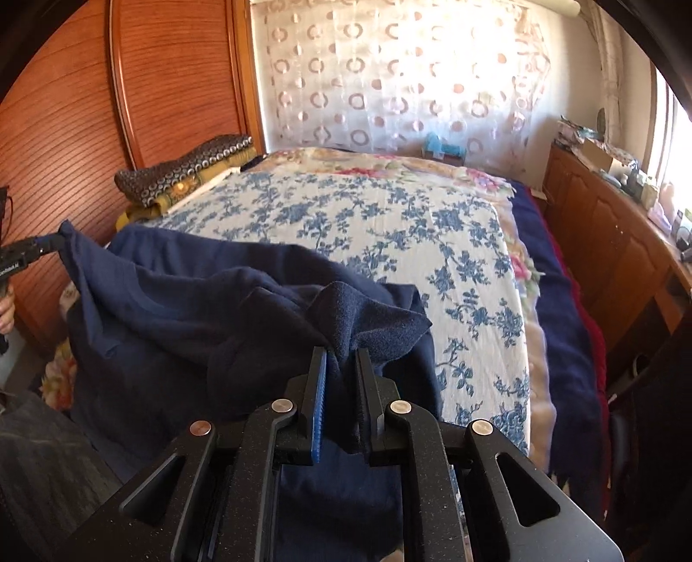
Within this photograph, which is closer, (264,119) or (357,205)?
(357,205)

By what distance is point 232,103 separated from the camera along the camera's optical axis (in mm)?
1067

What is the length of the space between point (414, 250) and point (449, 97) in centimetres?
192.9

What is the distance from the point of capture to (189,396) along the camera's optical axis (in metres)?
0.170

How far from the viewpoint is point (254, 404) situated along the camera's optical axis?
0.431 ft

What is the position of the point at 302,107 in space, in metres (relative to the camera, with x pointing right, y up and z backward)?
(-0.304, 1.516, -1.877)

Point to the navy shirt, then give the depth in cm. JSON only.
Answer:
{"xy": [195, 311], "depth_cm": 18.9}

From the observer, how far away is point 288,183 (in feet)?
1.536

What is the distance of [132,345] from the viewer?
201 mm

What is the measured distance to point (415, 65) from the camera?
1.376 m

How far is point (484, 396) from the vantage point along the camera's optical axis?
0.168m

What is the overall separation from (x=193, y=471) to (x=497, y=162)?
227.8 centimetres

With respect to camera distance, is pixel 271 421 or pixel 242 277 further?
pixel 242 277

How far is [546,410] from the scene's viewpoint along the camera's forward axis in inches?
13.98

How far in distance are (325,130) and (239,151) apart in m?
1.783

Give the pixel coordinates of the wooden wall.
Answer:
[173,65]

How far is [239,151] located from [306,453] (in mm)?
611

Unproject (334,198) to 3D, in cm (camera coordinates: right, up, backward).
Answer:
(-0.6, 14.0, -40.5)

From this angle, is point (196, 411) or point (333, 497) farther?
point (196, 411)
